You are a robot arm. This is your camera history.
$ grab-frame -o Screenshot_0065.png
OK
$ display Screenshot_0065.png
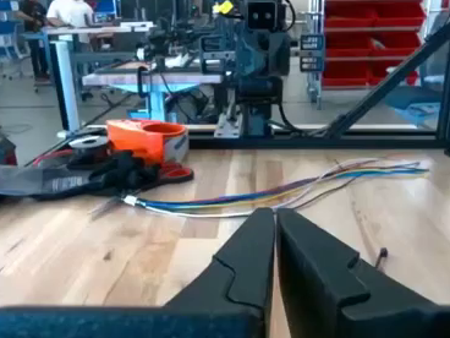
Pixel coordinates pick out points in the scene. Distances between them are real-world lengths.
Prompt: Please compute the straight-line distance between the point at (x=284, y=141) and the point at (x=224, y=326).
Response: 0.718 metres

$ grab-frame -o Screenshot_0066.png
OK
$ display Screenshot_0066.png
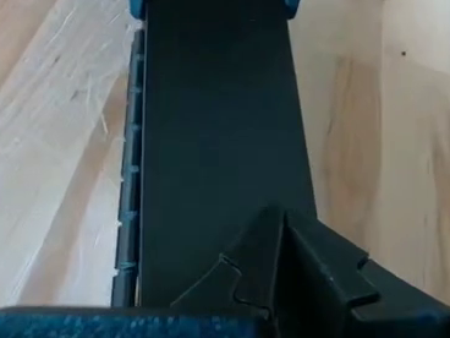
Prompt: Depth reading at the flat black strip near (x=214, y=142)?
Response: 0.109 metres

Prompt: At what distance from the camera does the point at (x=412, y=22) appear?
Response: 0.232 metres

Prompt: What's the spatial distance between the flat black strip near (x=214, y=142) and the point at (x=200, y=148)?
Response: 0.004 metres

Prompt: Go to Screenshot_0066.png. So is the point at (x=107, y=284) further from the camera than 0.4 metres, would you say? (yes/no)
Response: no

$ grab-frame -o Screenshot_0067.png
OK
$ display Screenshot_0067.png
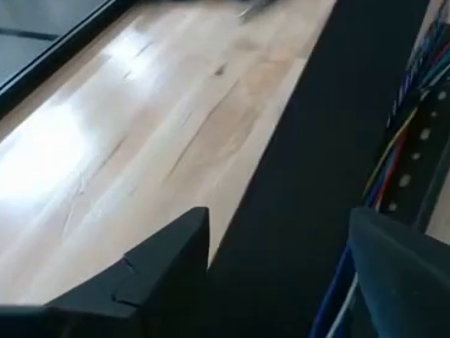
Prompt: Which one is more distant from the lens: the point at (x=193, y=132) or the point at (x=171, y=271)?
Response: the point at (x=193, y=132)

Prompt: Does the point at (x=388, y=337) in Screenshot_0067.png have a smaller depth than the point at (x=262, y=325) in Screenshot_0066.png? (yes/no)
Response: no

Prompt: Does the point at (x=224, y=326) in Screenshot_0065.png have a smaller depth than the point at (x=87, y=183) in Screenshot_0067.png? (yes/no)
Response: yes

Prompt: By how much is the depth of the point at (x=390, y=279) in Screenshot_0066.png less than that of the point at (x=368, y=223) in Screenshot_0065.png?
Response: 0.407 metres

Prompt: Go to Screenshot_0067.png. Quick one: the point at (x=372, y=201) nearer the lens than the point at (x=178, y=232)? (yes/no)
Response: no

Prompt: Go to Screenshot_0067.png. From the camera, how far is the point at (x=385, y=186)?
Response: 0.278 metres

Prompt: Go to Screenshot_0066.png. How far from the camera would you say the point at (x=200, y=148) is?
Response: 0.108 metres

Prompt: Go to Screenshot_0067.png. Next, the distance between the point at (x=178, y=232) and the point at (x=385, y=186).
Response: 0.227 metres

